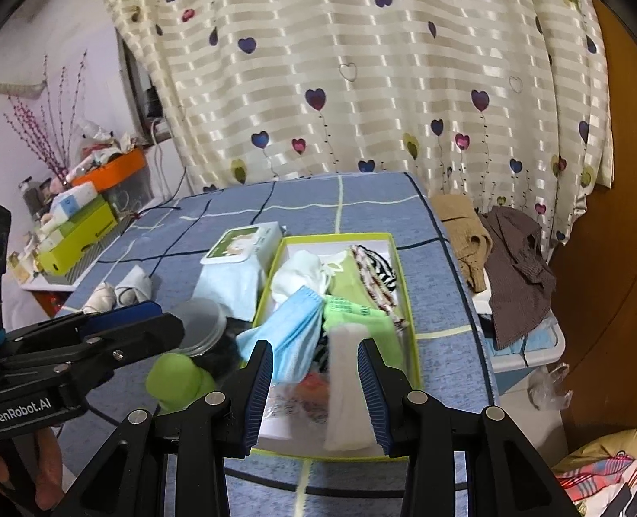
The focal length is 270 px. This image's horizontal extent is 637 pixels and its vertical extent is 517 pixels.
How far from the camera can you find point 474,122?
1.951 ft

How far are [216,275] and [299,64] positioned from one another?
1.948 ft

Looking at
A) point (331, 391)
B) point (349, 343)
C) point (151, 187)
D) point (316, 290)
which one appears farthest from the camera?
point (151, 187)

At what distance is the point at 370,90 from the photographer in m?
0.567

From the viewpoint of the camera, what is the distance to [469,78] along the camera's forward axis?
515mm

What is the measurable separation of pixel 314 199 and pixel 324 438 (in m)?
0.468

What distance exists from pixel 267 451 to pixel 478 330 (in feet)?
0.777

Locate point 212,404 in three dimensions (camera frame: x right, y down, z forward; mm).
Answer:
(-33, 45, 68)

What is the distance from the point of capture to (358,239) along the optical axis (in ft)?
1.213

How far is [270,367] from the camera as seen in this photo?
4.22 inches

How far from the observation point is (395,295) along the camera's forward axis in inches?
11.73

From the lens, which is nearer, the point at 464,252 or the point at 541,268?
the point at 464,252

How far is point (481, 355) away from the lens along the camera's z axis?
21.4cm

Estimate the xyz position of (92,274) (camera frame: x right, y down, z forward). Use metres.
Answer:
(-0.542, 0.025, 0.469)

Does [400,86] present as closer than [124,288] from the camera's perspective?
No

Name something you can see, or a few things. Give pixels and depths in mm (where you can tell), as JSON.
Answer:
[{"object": "yellow-green box", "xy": [409, 332], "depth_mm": 231}, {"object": "striped cloth", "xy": [379, 269], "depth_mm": 298}, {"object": "clear round lid", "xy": [202, 322]}, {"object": "white sock", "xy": [301, 270], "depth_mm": 302}, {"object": "blue face mask", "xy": [290, 330], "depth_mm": 209}]

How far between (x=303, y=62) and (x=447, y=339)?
0.684 m

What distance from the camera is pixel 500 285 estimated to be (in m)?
0.559
